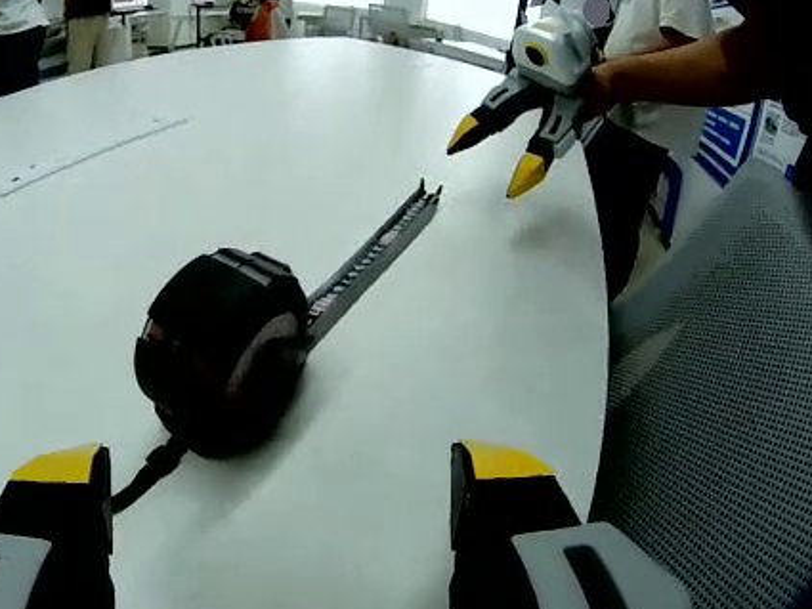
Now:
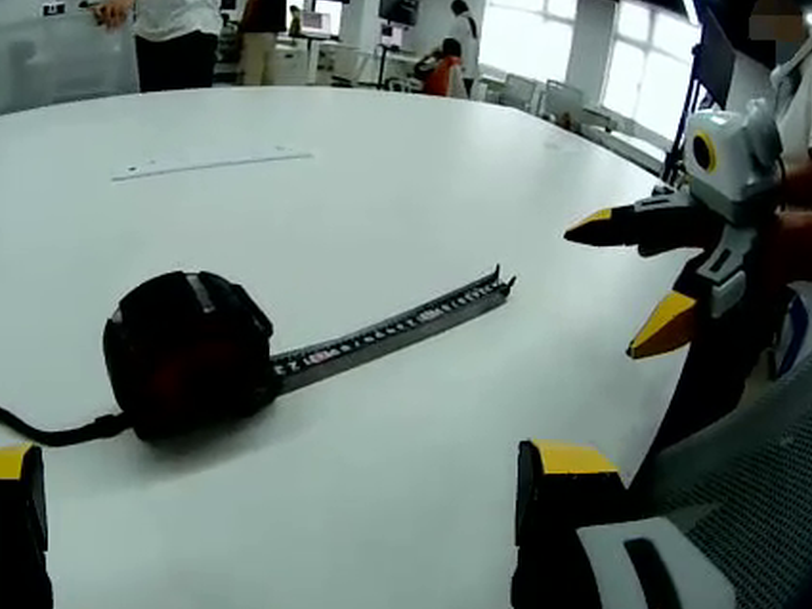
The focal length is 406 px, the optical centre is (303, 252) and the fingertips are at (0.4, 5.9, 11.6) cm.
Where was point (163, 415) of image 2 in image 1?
[232, 419]
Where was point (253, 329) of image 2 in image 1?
[298, 290]
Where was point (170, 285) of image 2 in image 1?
[206, 272]
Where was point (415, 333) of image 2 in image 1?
[385, 257]
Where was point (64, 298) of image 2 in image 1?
[4, 338]
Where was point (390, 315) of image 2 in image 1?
[353, 248]
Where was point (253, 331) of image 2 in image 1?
[298, 292]
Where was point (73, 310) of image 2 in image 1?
[22, 347]
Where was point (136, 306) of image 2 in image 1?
[173, 310]
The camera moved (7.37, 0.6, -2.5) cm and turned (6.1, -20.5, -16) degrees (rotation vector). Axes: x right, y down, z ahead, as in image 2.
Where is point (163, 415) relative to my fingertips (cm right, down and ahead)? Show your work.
Same point in image 1: (232, 419)
Lens distortion: large, but it mostly cancels out here
Corrected for the turn = (232, 419) rotated by (-6.1, 20.5, 16) degrees = (326, 461)
Disparity in x = 326 - 163 = 163 px
Pixels from centre = 326 - 303 = 23 px
Depth = (focal length · move right - pixels from centre · move ahead) / disparity = (406 · 7.37 - 23 · (-2.5)) / 163 = (2992.22 - (-57.5)) / 163 = 3049.72 / 163 = 18.7 cm
Right of the camera ≈ -7.1 cm
Down from the camera ≈ 8.3 cm
From the fingertips = (right, down, depth) - fingertips = (-7.1, 8.3, 18.7) - (0.4, 5.9, 11.6) = (-7.5, 2.4, 7.1) cm
Between the fingers? no
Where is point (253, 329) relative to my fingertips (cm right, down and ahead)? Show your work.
Same point in image 1: (298, 290)
Lens distortion: small
Corrected for the turn = (298, 290) rotated by (-6.1, 20.5, 16) degrees = (430, 356)
Disparity in x = 430 - 253 = 177 px
Pixels from centre = 430 - 303 = 127 px
Depth = (focal length · move right - pixels from centre · move ahead) / disparity = (406 · 7.37 - 127 · (-2.5)) / 177 = (2992.22 - (-317.5)) / 177 = 3309.72 / 177 = 18.7 cm
Right of the camera = (x - centre x) · depth / focal length = (253 - 303) · 18.7 / 406 = -2.3 cm
Down from the camera = (y - centre y) · depth / focal length = (329 - 252) · 18.7 / 406 = 3.5 cm
From the fingertips = (right, down, depth) - fingertips = (-2.3, 3.5, 18.7) - (0.4, 5.9, 11.6) = (-2.7, -2.4, 7.1) cm
Between the fingers? no
